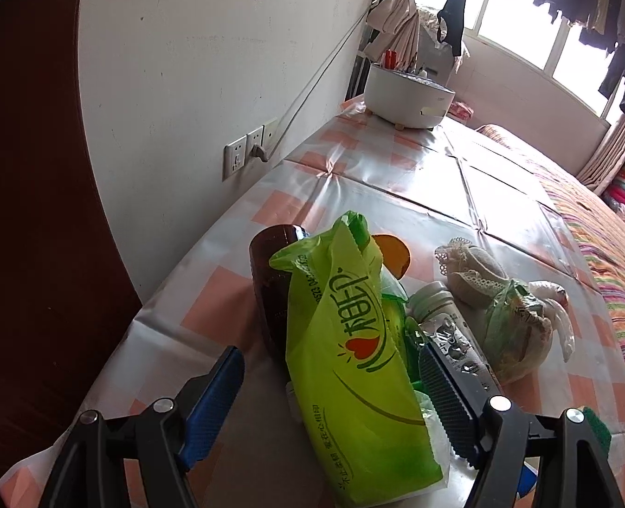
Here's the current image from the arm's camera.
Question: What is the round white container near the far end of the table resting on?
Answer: It is resting on the shiny checked table covering.

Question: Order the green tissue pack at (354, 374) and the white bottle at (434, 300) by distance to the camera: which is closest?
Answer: the green tissue pack

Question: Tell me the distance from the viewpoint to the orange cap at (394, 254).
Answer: 19.8 centimeters

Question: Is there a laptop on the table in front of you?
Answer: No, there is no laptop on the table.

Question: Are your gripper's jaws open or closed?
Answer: Your gripper's jaws are open.

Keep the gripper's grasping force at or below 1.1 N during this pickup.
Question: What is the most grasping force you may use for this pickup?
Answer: You may use at most 1.1 N of grasping force.

